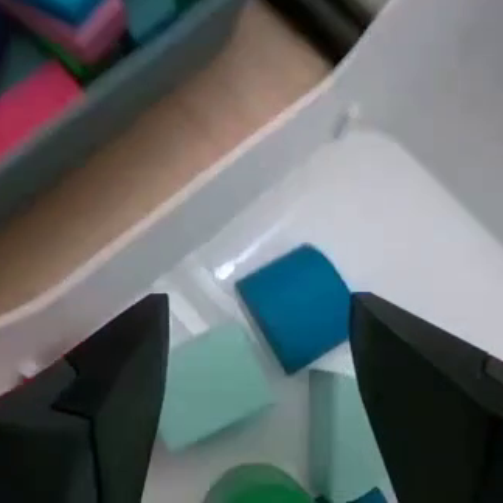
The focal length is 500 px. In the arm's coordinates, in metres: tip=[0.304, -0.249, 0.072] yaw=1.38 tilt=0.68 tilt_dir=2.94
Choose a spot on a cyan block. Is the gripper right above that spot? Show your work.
Cyan block: at (218, 391)
Where the gripper would land: (243, 336)
Offset right in the image: about -0.008 m
Offset up in the image: about -0.017 m
Image right, in the arm's axes = (cos(yaw), sin(yaw)) = (cos(1.38), sin(1.38)) = (0.190, 0.982)
Image up, in the arm's axes = (-sin(yaw), cos(yaw)) = (-0.982, 0.190)
Move = offset right * image right + offset up * image up = -0.008 * (0.190, 0.982) + (-0.017) * (-0.982, 0.190) = (0.015, -0.011) m
Goal = tip + move = (0.304, -0.249) + (0.015, -0.011) = (0.319, -0.260) m
Distance to move = sqrt(0.015^2 + (-0.011)^2) = 0.019 m
Lined up (within 0.02 m)? 0.019 < 0.02, so yes
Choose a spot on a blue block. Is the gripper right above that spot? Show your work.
Blue block: at (294, 294)
Where the gripper would land: (243, 336)
Offset right in the image: about 0.017 m
Offset up in the image: about 0.014 m
Image right, in the arm's axes = (cos(yaw), sin(yaw)) = (cos(1.38), sin(1.38)) = (0.190, 0.982)
Image up, in the arm's axes = (-sin(yaw), cos(yaw)) = (-0.982, 0.190)
Move = offset right * image right + offset up * image up = 0.017 * (0.190, 0.982) + 0.014 * (-0.982, 0.190) = (-0.011, 0.019) m
Goal = tip + move = (0.304, -0.249) + (-0.011, 0.019) = (0.293, -0.230) m
Distance to move = sqrt((-0.011)^2 + 0.019^2) = 0.022 m
Lined up (within 0.02 m)? 0.022 >= 0.02, so no
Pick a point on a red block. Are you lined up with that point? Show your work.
Red block: at (8, 121)
Where the gripper would land: (243, 336)
Offset right in the image: about -0.085 m
Offset up in the image: about 0.076 m
Image right, in the arm's axes = (cos(yaw), sin(yaw)) = (cos(1.38), sin(1.38)) = (0.190, 0.982)
Image up, in the arm's axes = (-sin(yaw), cos(yaw)) = (-0.982, 0.190)
Move = offset right * image right + offset up * image up = -0.085 * (0.190, 0.982) + 0.076 * (-0.982, 0.190) = (-0.091, -0.069) m
Goal = tip + move = (0.304, -0.249) + (-0.091, -0.069) = (0.213, -0.318) m
Distance to move = sqrt((-0.091)^2 + (-0.069)^2) = 0.114 m
Lined up (within 0.02 m)? 0.114 >= 0.02, so no
